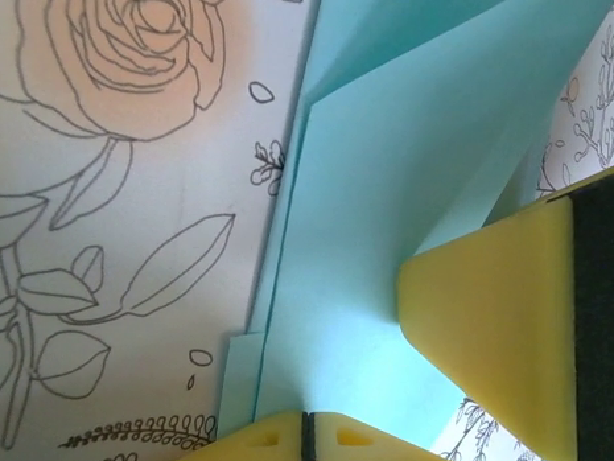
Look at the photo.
Camera-to-paper at column 386, row 197 range in centimetres?
9.7
Using the camera on my hand, how far up or down is the paper at column 386, row 197 from where I point in centimetres?
3.8 up
In the photo, does the paper at column 386, row 197 appear to the left of the hand?
no
